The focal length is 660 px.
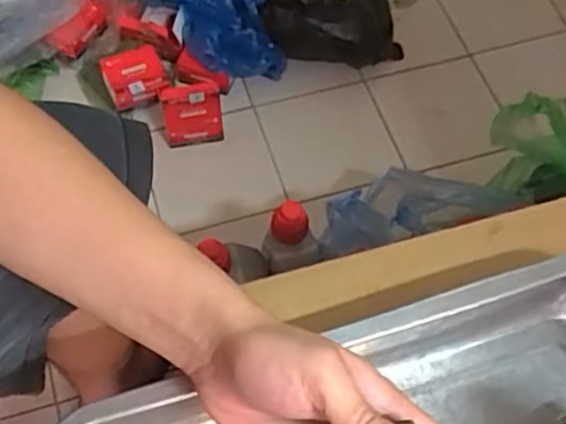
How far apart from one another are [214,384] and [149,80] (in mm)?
784

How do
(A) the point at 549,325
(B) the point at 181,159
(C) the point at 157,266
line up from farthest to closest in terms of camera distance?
(B) the point at 181,159 → (A) the point at 549,325 → (C) the point at 157,266

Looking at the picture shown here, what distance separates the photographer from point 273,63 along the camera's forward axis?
3.480 feet

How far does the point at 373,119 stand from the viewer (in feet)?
3.66

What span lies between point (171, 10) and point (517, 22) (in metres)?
0.61

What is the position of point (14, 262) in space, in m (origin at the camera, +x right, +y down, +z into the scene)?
(-0.154, 0.029, 0.370)

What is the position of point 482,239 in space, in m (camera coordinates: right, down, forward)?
(0.145, 0.021, 0.492)

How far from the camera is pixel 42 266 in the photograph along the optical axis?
1.181 feet

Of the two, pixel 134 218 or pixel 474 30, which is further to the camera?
pixel 474 30

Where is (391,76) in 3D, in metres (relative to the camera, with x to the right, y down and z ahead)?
(0.184, -0.229, 1.152)

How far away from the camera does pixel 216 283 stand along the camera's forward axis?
336 mm

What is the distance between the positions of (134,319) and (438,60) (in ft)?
3.15

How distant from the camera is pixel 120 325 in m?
0.36

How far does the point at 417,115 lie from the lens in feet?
3.64

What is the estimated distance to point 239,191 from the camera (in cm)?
103.4

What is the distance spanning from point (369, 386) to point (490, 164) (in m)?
0.81

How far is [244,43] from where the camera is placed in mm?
1057

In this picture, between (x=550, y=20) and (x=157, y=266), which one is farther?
(x=550, y=20)

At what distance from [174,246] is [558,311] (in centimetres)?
27.5

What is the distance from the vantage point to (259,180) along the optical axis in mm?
1038

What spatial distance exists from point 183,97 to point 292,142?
20.7 centimetres

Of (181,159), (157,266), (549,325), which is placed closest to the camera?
(157,266)
